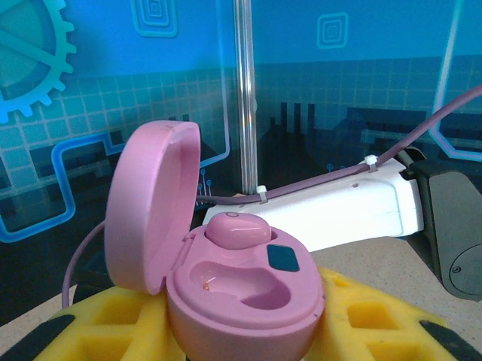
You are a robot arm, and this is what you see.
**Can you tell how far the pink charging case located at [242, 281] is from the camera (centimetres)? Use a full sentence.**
The pink charging case located at [242, 281] is at a depth of 7.5 cm.

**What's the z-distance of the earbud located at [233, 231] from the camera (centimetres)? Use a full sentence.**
The z-distance from the camera to the earbud located at [233, 231] is 8.8 cm.

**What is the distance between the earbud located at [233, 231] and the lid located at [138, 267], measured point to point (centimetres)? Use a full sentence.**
Between the earbud located at [233, 231] and the lid located at [138, 267], the distance is 3.8 cm.

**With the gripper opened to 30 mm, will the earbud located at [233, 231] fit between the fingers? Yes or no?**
Yes

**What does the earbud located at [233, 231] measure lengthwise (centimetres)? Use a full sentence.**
Physically, the earbud located at [233, 231] is about 2.0 cm in length.

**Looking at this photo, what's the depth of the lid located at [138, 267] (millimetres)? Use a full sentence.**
From where the picture was taken, the lid located at [138, 267] is about 55 mm away.

